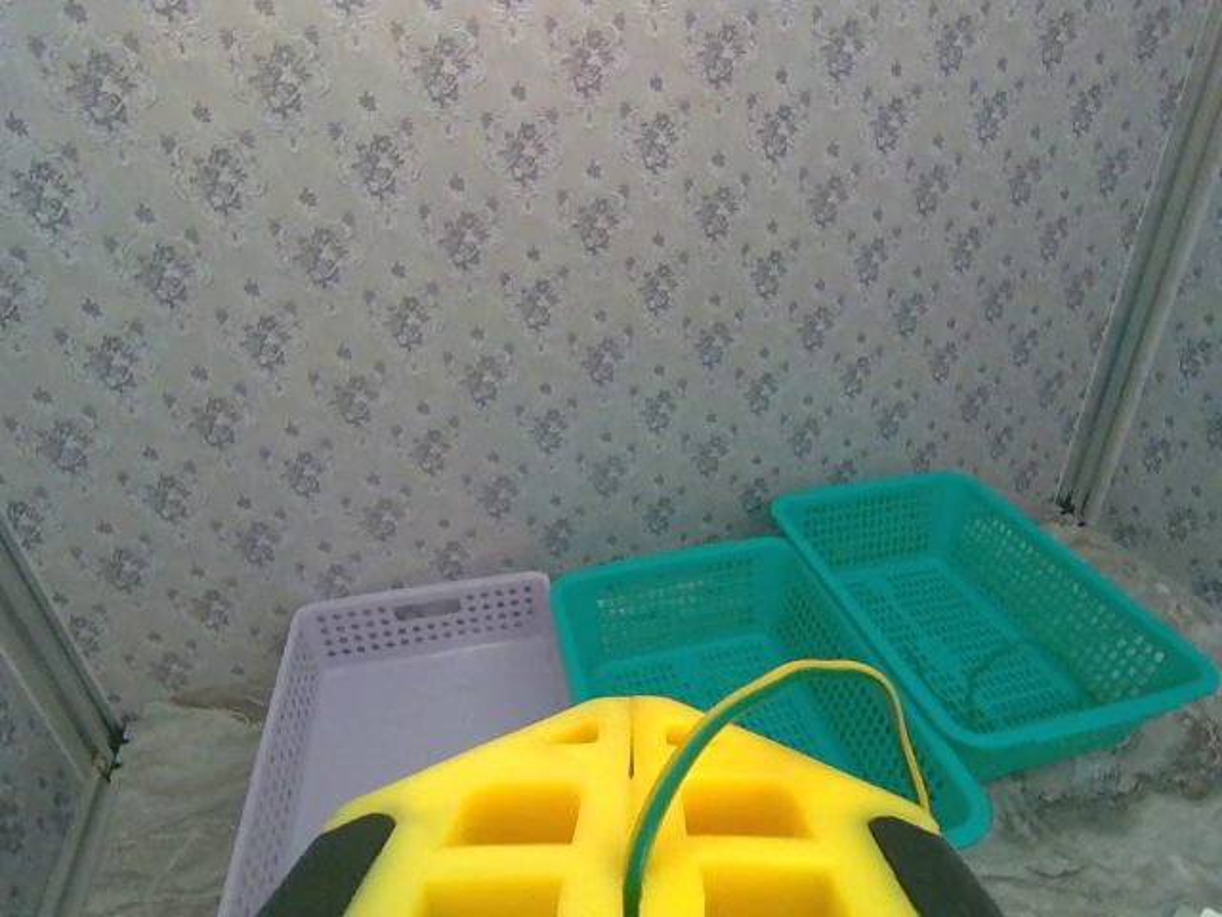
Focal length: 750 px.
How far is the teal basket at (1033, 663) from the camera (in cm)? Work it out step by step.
True size ≈ 33.2 cm
Edges: (886, 480), (1114, 743)
Size in pixels = sqrt((1114 - 886)^2 + (743 - 480)^2) = 348 px
Depth = focal length * true size / size in pixels = 750 * 33.2 / 348 = 71.6 cm
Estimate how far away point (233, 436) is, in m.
0.654
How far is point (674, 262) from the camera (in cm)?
70.2
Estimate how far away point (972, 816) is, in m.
0.508
